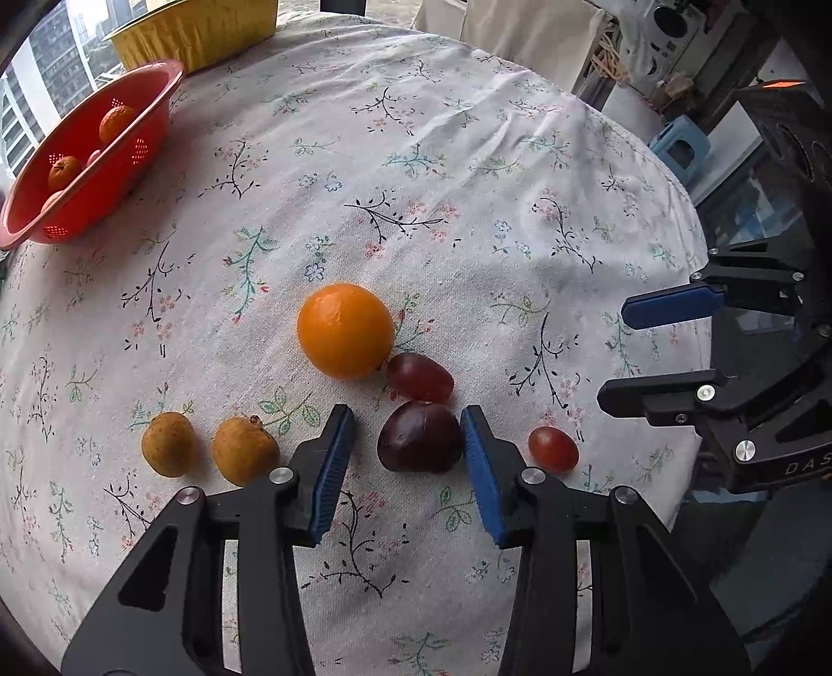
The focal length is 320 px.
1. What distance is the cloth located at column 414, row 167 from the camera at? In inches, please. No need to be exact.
It's 7 in away.
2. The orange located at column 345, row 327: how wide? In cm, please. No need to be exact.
I'd say 3 cm.
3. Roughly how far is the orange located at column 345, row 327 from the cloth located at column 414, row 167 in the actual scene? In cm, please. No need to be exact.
It comes to 12 cm.
